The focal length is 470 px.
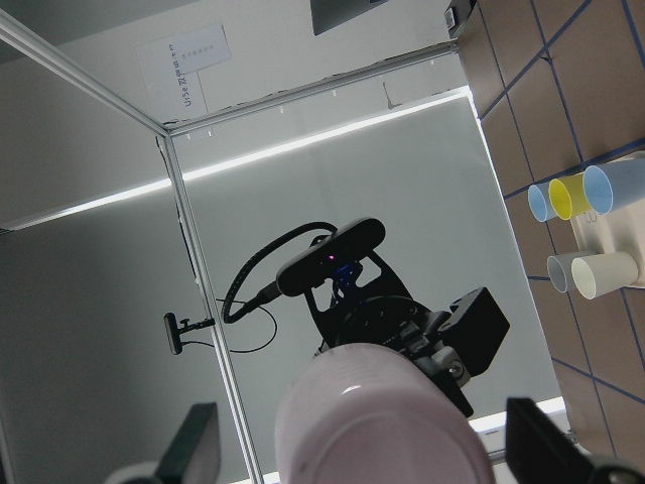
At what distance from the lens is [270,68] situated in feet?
9.099

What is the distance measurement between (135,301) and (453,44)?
2.069 meters

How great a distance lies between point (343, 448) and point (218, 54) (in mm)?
2972

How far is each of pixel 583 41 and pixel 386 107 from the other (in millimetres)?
1756

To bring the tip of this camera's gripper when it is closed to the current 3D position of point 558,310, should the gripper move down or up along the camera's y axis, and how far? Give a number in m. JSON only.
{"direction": "down", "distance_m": 0.115}

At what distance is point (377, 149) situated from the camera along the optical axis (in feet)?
8.123

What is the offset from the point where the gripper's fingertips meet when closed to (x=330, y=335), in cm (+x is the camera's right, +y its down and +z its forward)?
(-0.8, 1.1, 18.6)

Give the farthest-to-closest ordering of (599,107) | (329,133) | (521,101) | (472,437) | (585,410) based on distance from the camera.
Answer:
(329,133)
(585,410)
(521,101)
(599,107)
(472,437)

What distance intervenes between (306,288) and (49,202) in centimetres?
279.6

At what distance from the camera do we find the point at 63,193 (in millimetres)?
2650

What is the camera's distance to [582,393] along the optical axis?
3.914 ft

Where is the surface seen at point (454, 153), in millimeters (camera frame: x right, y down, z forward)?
(675, -460, 2446)

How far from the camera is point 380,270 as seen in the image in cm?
35.1

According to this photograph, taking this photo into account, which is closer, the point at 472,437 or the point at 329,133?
the point at 472,437

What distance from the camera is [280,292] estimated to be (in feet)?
1.159

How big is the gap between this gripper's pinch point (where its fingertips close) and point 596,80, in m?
0.817

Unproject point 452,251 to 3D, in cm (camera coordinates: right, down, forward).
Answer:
(66.2, 4.9, 243.8)

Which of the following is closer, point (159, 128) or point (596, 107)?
point (596, 107)

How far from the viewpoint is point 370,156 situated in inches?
97.55

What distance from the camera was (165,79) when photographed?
280.7 cm

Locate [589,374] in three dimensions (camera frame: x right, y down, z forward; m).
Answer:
(0.630, 0.316, 1.114)

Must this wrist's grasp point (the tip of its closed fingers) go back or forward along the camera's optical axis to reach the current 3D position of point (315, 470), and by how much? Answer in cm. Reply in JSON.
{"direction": "back", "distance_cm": 2.0}

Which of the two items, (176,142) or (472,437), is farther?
(176,142)

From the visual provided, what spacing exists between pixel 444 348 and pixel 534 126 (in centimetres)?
95.2

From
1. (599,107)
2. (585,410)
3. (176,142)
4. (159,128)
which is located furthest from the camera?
(176,142)

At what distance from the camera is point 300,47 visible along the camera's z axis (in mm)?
2764

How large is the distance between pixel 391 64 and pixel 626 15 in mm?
844
